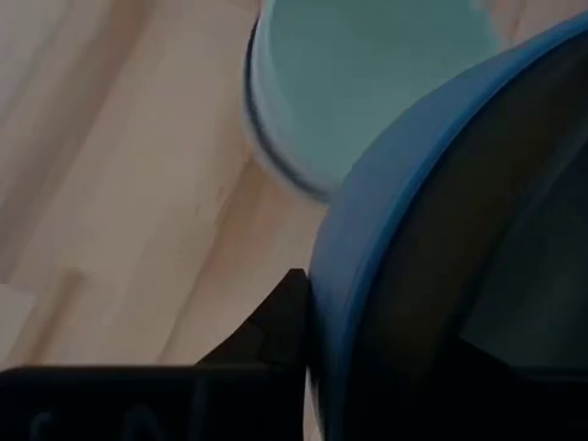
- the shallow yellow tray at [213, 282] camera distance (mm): not found
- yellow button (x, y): yellow button not found
